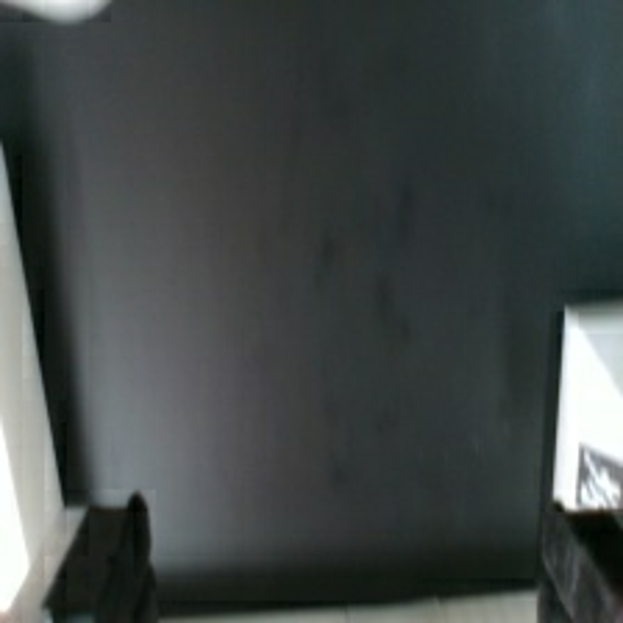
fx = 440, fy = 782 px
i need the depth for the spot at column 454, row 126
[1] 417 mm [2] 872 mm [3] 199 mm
[3] 199 mm
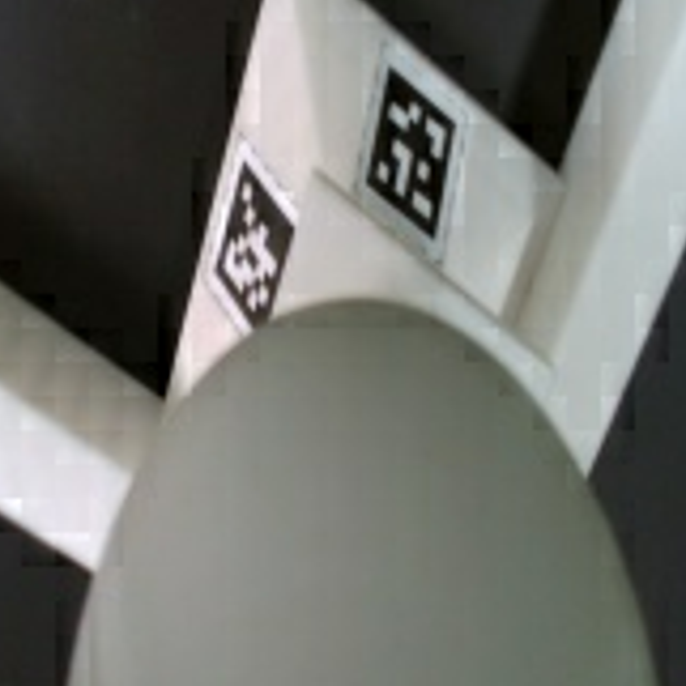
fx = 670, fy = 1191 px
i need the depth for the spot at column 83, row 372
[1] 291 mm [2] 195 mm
[2] 195 mm
